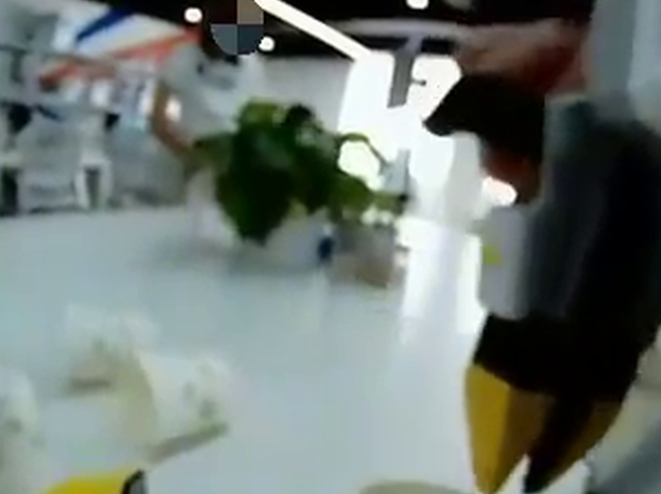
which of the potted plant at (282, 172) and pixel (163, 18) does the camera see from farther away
That would be pixel (163, 18).
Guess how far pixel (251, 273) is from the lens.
Pixel (251, 273) sits about 82.2 cm away.
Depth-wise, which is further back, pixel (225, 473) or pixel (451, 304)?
My answer is pixel (451, 304).
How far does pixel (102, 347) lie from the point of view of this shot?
I'd say 35.9 cm.
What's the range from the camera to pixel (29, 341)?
42.0 cm.
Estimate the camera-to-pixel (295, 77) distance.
The camera is 588.0 cm from pixel (295, 77).
